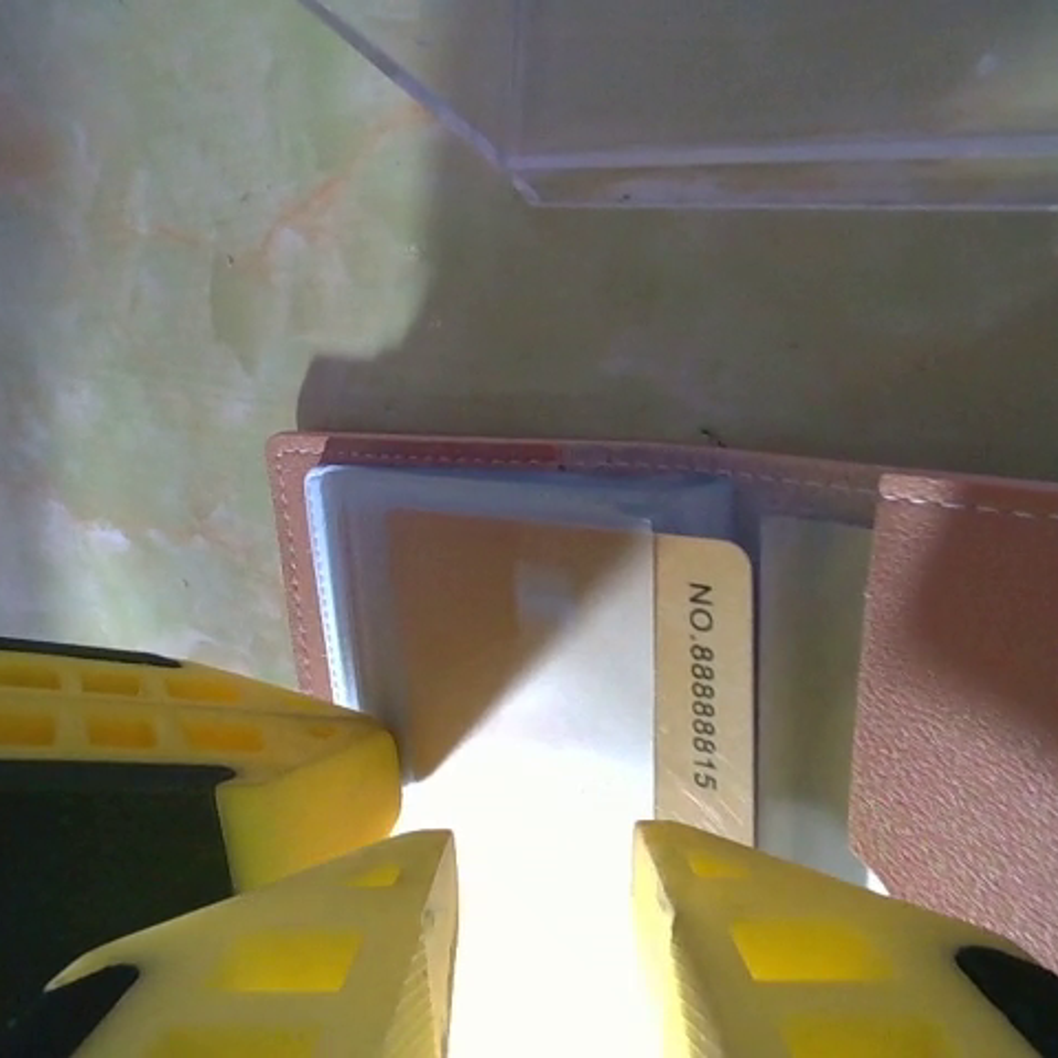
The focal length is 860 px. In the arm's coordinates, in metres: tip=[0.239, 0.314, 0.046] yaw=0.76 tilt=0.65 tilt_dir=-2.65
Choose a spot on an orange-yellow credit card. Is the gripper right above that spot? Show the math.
Orange-yellow credit card: at (699, 662)
Spot straight below the gripper: (628, 790)
Offset right in the picture ≈ 0.009 m
Offset up in the picture ≈ 0.019 m
Picture right, in the arm's axes = (cos(yaw), sin(yaw)) = (cos(0.76), sin(0.76)) = (0.725, 0.689)
Picture up, in the arm's axes = (-sin(yaw), cos(yaw)) = (-0.689, 0.725)
Move = offset right × picture right + offset up × picture up = 0.009 × (0.725, 0.689) + 0.019 × (-0.689, 0.725) = (-0.007, 0.020) m
Target = tip + move = (0.239, 0.314) + (-0.007, 0.020) = (0.232, 0.334) m
Distance to move = √((-0.007)² + 0.020²) = 0.021 m
Lined up (within 0.02 m)? 0.021 ≥ 0.02, so no
